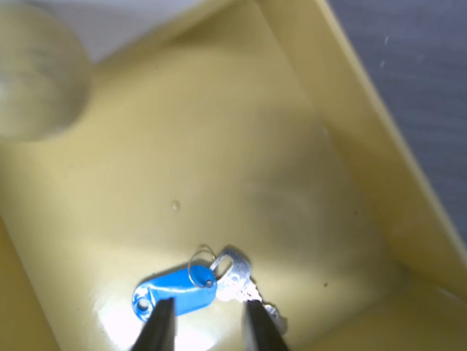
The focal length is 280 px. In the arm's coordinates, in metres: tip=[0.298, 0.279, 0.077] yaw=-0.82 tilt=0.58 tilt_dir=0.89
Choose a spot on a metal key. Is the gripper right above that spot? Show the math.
Metal key: pixel (236, 284)
Where the gripper would land: (228, 262)
Gap right in the picture ≈ 0.005 m
Gap up in the picture ≈ -0.011 m
Picture right, in the arm's axes = (cos(yaw), sin(yaw)) = (cos(-0.82), sin(-0.82)) = (0.682, -0.731)
Picture up, in the arm's axes = (-sin(yaw), cos(yaw)) = (0.731, 0.682)
Move = gap right · picture right + gap up · picture up = 0.005 · (0.682, -0.731) + (-0.011) · (0.731, 0.682) = (-0.005, -0.011) m
New position = tip + move = (0.298, 0.279) + (-0.005, -0.011) = (0.293, 0.268) m
Distance to move = √((-0.005)² + (-0.011)²) = 0.012 m
Lined up (within 0.02 m)? 0.012 < 0.02, so yes
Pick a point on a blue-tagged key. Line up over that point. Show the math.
Blue-tagged key: pixel (191, 289)
Where the gripper would land: (228, 262)
Gap right in the picture ≈ -0.019 m
Gap up in the picture ≈ -0.013 m
Picture right, in the arm's axes = (cos(yaw), sin(yaw)) = (cos(-0.82), sin(-0.82)) = (0.682, -0.731)
Picture up, in the arm's axes = (-sin(yaw), cos(yaw)) = (0.731, 0.682)
Move = gap right · picture right + gap up · picture up = -0.019 · (0.682, -0.731) + (-0.013) · (0.731, 0.682) = (-0.022, 0.005) m
New position = tip + move = (0.298, 0.279) + (-0.022, 0.005) = (0.276, 0.284) m
Distance to move = √((-0.022)² + 0.005²) = 0.023 m
Lined up before moving (within 0.02 m)? 0.023 ≥ 0.02, so no
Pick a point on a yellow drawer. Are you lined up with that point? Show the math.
Yellow drawer: pixel (233, 139)
Where the gripper would land: (228, 262)
Gap right in the picture ≈ 0.003 m
Gap up in the picture ≈ 0.063 m
Picture right, in the arm's axes = (cos(yaw), sin(yaw)) = (cos(-0.82), sin(-0.82)) = (0.682, -0.731)
Picture up, in the arm's axes = (-sin(yaw), cos(yaw)) = (0.731, 0.682)
Move = gap right · picture right + gap up · picture up = 0.003 · (0.682, -0.731) + 0.063 · (0.731, 0.682) = (0.048, 0.041) m
New position = tip + move = (0.298, 0.279) + (0.048, 0.041) = (0.346, 0.320) m
Distance to move = √(0.048² + 0.041²) = 0.063 m
Lined up (within 0.02 m)? 0.063 ≥ 0.02, so no
